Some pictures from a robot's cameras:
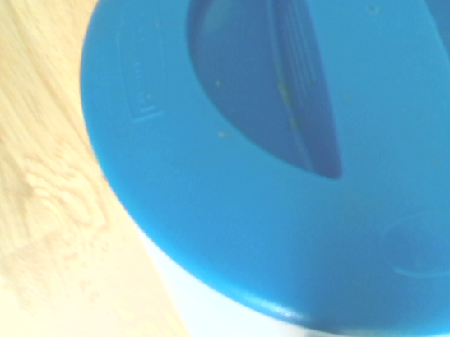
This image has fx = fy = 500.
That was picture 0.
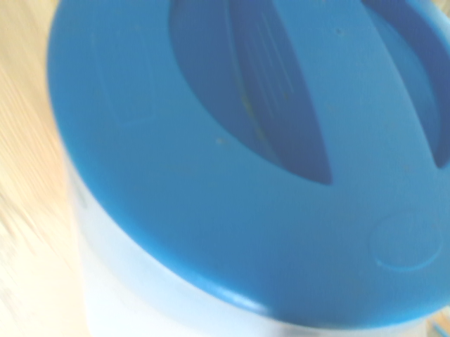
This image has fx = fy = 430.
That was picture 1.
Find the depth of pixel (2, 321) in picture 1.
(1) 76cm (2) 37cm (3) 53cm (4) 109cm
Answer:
2
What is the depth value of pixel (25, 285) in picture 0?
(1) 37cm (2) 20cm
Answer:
1
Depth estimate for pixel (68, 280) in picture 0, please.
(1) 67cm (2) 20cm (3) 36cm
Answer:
3
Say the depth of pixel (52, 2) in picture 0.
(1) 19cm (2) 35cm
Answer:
2
